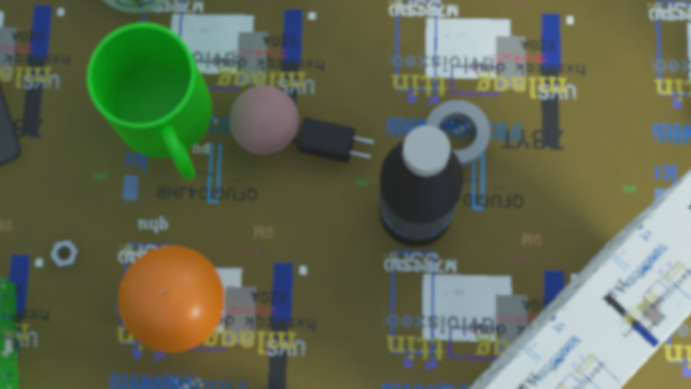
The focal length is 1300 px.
In terms of distance from the camera, does the spot at pixel (13, 169) exceed the bottle at (420, 187)?
Answer: Yes
How far is the spot at pixel (651, 335) from me, looking through this camera, in cm? A rough figure will do. Don't use digits.
Answer: Seventy-three centimetres
distance camera the spot at pixel (131, 113)
Report lengths in cm. A rough figure will do. Don't use digits.
Answer: One hundred nine centimetres
